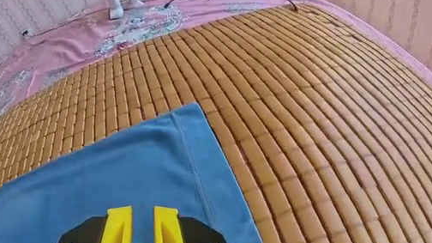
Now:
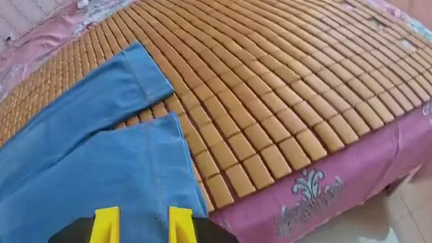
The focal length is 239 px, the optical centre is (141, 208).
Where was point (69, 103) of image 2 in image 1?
[82, 177]
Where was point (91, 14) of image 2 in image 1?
[125, 30]
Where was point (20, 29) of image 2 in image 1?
[40, 24]
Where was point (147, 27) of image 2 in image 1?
[209, 81]
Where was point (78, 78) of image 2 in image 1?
[98, 131]
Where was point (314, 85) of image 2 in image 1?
out of view
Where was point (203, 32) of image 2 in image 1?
[299, 125]
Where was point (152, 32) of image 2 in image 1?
[217, 91]
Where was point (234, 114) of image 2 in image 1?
out of view
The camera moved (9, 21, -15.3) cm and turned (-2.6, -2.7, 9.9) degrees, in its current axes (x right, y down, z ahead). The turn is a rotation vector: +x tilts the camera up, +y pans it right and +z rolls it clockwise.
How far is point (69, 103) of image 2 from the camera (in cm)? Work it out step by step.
In image 1: (82, 177)
Lens distortion: too large to triangulate
Estimated depth ≈ 55.8 cm
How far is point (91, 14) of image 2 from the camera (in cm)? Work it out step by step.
In image 1: (125, 30)
Lens distortion: too large to triangulate
Estimated depth ≈ 89.1 cm
